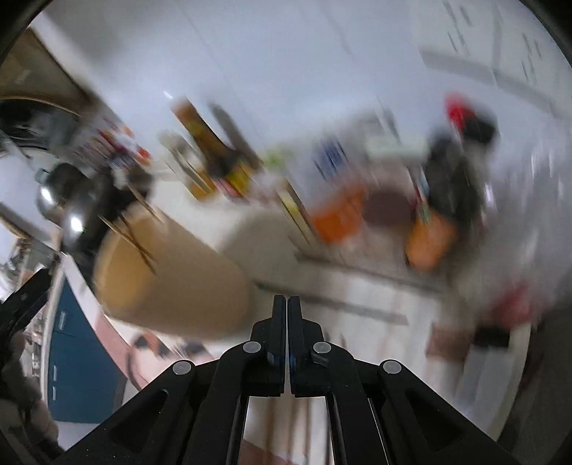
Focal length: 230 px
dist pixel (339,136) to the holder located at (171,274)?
approximately 22.7 cm

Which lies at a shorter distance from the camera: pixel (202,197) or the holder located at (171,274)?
the holder located at (171,274)

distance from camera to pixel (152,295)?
approximately 18.7 cm

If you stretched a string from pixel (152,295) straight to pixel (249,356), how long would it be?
approximately 17.0 cm

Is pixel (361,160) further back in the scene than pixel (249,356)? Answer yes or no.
yes

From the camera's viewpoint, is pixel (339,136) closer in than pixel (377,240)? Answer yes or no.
yes

